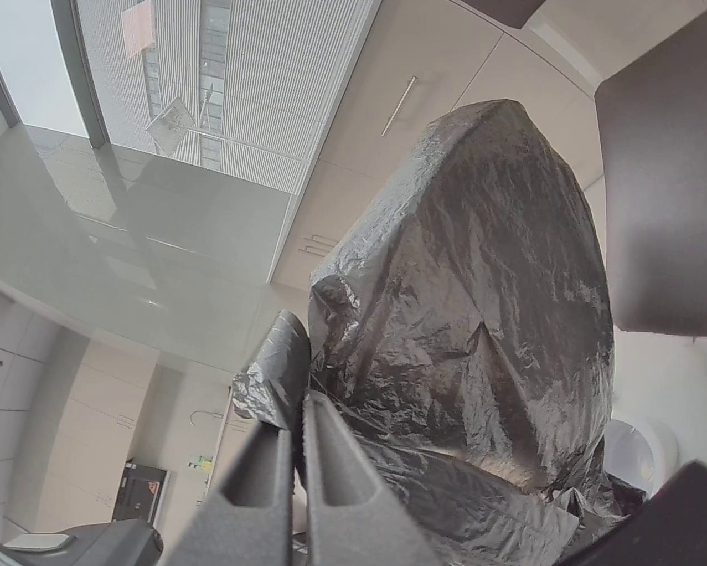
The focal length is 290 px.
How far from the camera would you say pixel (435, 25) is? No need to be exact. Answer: 38 centimetres
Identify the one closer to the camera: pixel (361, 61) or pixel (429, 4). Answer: pixel (429, 4)
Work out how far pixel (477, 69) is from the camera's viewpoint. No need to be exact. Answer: 45 centimetres
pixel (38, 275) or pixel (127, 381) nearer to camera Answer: pixel (38, 275)
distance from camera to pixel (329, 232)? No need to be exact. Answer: 96 centimetres
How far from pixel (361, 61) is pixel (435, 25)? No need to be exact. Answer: 15 centimetres
